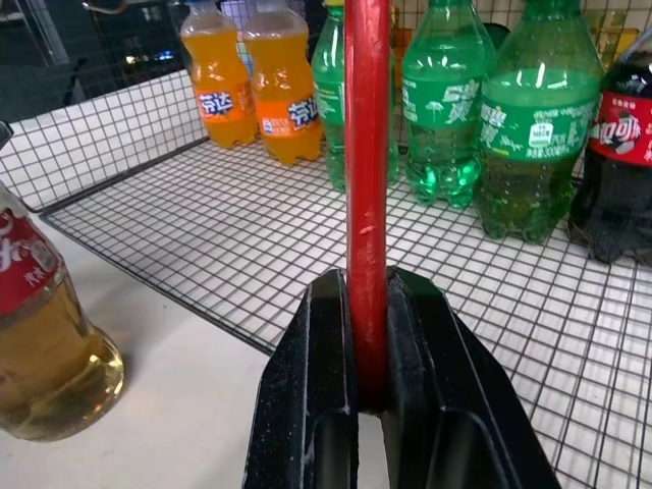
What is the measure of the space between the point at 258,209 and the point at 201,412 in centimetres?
19.1

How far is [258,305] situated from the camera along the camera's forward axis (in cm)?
24.8

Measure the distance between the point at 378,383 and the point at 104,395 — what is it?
17.8cm

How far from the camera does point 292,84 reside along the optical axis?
36.0 centimetres

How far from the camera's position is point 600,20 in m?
0.301

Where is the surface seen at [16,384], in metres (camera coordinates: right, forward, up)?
(-0.132, 0.172, -0.060)

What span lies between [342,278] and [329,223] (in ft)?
0.761

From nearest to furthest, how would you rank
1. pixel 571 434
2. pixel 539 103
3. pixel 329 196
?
1. pixel 571 434
2. pixel 539 103
3. pixel 329 196

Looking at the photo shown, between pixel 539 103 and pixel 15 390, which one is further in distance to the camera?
pixel 539 103

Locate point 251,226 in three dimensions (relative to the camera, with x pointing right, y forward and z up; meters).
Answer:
(-0.056, 0.325, 0.015)

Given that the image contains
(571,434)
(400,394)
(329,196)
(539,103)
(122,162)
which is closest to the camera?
(400,394)

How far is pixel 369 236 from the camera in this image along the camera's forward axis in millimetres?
72

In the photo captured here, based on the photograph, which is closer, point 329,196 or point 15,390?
point 15,390

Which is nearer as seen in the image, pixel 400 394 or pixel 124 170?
pixel 400 394

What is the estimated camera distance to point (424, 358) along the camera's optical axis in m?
0.065

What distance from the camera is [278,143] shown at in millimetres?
390

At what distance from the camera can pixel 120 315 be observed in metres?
0.253

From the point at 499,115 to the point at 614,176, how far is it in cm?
7.2

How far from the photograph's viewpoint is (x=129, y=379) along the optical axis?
21.4cm

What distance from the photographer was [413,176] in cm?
32.1

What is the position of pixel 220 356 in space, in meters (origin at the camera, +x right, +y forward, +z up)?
(-0.055, 0.219, -0.061)

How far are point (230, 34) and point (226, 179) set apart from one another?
0.152m

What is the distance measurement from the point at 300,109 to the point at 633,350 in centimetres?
30.5
